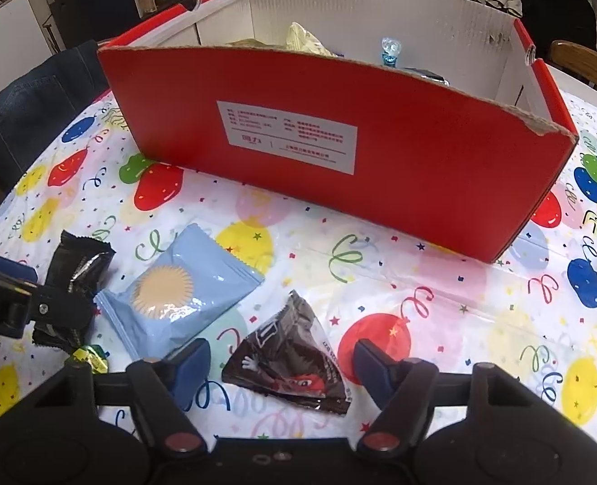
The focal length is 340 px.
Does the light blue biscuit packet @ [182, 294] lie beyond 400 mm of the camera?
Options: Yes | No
No
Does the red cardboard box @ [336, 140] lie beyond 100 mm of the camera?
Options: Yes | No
Yes
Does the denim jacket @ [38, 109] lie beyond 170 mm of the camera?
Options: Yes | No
Yes
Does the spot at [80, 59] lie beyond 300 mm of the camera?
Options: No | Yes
Yes
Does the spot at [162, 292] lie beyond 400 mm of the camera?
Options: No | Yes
No
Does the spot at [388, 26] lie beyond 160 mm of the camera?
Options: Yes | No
Yes
